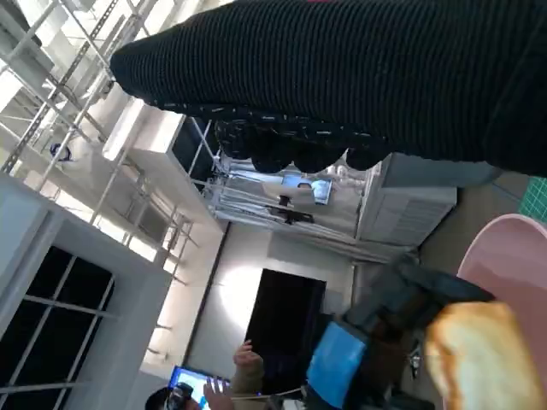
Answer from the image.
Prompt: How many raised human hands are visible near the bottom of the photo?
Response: Two hands.

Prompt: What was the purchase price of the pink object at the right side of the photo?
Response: The photo cannot show its price.

Prompt: The surface at (263, 51) — depth, in inches?
Response: approx. 4.0 in

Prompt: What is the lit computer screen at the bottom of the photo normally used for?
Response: Displaying information from a computer.

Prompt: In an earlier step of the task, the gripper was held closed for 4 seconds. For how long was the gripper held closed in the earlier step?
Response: The gripper was held closed for 4 seconds.

